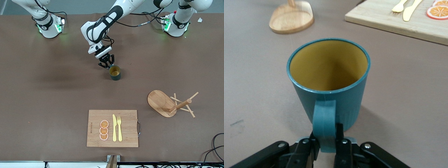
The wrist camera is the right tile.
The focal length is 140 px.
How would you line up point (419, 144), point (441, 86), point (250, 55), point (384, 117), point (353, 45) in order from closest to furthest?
1. point (353, 45)
2. point (419, 144)
3. point (384, 117)
4. point (441, 86)
5. point (250, 55)

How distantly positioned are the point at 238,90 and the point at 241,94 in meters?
0.017

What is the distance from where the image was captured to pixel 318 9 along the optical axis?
472 millimetres

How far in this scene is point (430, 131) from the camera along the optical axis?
18.0 centimetres

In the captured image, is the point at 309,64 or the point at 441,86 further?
the point at 441,86

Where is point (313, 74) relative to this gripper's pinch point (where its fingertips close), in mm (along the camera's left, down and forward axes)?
(18, -76, 5)

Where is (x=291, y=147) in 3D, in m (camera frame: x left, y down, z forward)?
(0.040, 0.054, 0.117)

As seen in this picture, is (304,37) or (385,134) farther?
(304,37)

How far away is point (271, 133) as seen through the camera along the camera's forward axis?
20.0 centimetres

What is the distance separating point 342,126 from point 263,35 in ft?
1.247

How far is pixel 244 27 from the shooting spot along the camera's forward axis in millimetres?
441

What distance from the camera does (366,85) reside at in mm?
240

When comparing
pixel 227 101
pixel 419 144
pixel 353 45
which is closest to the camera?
pixel 353 45

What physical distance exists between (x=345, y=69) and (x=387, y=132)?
104 mm

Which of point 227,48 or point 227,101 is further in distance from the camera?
point 227,48

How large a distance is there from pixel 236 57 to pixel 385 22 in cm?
38.3

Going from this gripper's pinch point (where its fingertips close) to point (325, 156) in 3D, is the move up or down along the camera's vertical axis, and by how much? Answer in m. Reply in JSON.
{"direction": "down", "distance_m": 0.029}

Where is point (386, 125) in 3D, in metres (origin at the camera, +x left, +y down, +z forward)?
(-0.070, 0.057, 0.191)

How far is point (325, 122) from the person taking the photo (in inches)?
4.16

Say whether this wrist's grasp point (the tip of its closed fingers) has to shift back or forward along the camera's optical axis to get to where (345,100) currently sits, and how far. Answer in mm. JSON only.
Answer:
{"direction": "back", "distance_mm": 44}

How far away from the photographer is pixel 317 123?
4.20 inches

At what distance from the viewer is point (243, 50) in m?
0.352

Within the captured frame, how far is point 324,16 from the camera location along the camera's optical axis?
0.430 meters

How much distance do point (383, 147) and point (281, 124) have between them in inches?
5.95

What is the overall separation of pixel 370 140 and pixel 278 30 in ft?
1.217

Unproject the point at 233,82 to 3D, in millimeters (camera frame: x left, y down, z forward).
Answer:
(217, -7, 281)

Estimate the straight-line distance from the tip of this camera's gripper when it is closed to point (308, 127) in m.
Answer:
0.049
